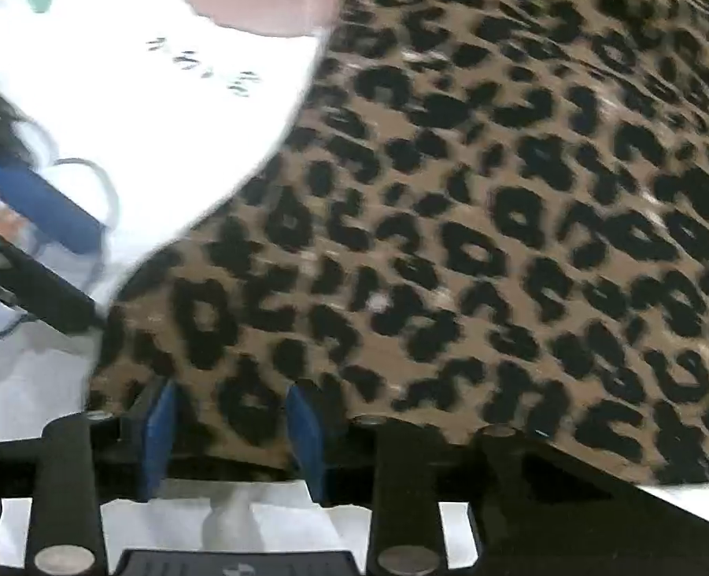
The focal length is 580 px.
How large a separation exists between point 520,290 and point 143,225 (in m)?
0.184

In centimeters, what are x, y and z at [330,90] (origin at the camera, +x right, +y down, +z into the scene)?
(-1.0, -9.5, 27.4)

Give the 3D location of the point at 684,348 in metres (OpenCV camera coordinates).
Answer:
(0.134, 0.025, 0.209)

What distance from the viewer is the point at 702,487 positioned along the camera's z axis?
19.2 cm

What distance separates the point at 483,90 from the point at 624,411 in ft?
0.512

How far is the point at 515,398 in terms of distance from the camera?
0.675 ft

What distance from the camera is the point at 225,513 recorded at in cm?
22.3

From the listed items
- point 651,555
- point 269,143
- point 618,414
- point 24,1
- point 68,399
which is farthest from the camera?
point 24,1

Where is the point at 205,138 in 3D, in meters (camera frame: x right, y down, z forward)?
(-0.079, -0.080, 0.302)

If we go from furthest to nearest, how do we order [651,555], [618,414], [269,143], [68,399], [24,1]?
1. [24,1]
2. [269,143]
3. [68,399]
4. [618,414]
5. [651,555]

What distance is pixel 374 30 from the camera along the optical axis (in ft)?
0.953

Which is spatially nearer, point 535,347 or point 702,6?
point 535,347

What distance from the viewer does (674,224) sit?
23.0cm

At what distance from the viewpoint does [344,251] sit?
9.40 inches

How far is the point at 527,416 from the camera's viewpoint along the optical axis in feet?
0.660

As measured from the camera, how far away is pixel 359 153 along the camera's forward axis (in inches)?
10.17

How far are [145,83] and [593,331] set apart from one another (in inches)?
11.31

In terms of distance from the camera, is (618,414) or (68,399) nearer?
(618,414)

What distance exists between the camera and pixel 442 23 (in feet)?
0.928

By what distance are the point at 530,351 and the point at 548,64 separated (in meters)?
0.140

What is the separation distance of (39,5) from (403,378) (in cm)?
42.3

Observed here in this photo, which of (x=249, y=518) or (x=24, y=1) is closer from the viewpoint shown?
(x=249, y=518)

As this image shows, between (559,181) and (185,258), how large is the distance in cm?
16.0
